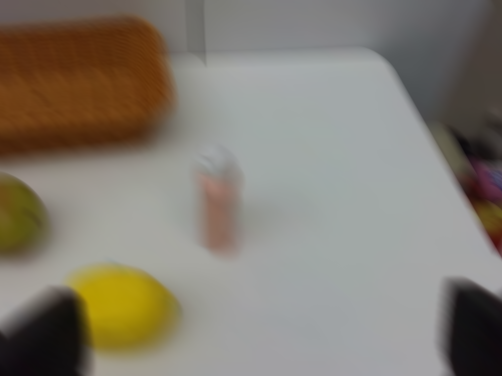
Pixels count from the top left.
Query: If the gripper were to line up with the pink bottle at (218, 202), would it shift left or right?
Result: With the gripper as reference, the pink bottle at (218, 202) sits to the left.
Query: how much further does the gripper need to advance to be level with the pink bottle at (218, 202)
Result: The pink bottle at (218, 202) lies ahead of the gripper tips, along the gripper axis, by 27.4 cm.
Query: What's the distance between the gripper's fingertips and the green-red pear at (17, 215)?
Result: From the end effector fingertips to the green-red pear at (17, 215) it is 35.5 cm.
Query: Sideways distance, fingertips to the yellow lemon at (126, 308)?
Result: The lateral shift required before the jaws line up with the yellow lemon at (126, 308) is 9.6 cm to the left.
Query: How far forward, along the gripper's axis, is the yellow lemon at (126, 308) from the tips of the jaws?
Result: For the fingertips to be even with the yellow lemon at (126, 308), the arm must advance 19.1 cm.
